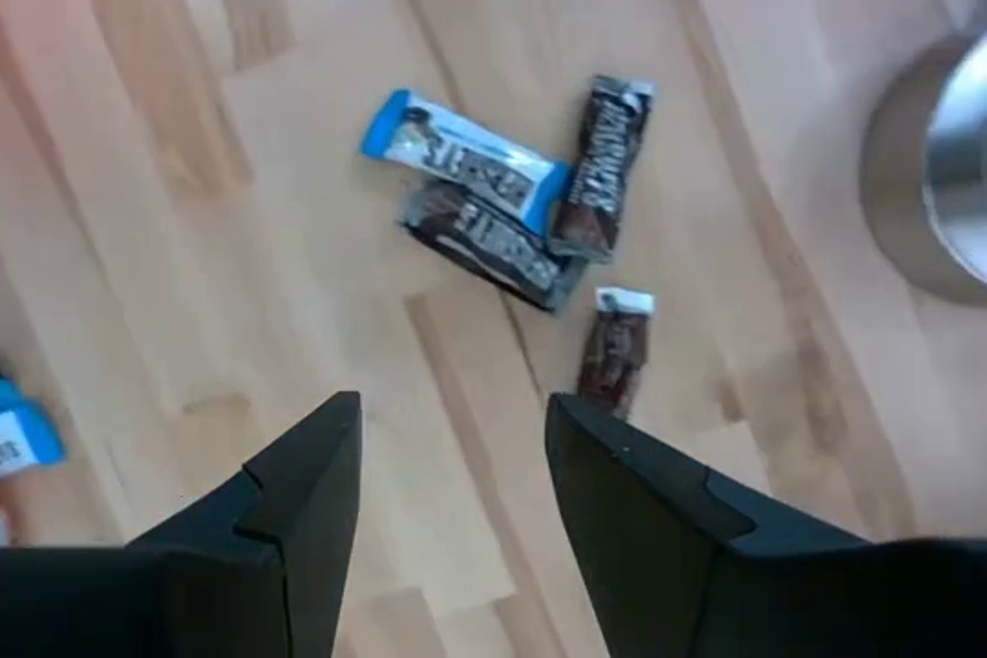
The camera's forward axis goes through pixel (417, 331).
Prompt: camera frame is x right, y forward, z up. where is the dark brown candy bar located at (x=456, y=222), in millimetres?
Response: (19, 267, 46)

